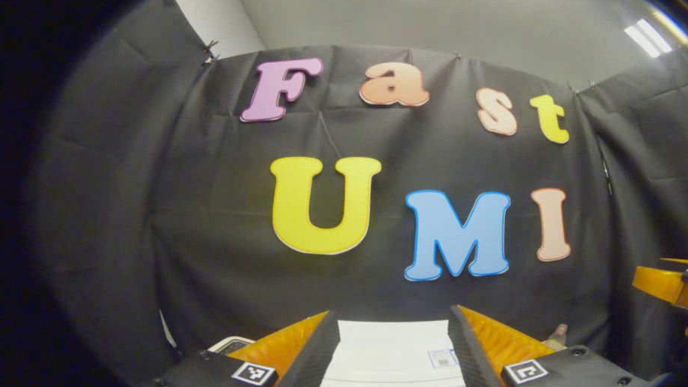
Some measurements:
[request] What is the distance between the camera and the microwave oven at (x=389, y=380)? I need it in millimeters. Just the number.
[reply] 269
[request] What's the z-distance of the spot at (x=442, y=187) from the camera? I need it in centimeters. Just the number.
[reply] 69.7
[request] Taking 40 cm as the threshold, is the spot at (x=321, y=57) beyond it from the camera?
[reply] Yep.
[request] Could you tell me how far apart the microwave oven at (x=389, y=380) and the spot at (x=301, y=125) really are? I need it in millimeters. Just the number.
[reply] 815
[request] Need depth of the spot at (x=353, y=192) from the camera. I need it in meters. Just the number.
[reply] 0.711
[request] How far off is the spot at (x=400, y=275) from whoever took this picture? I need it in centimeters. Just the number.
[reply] 65.6
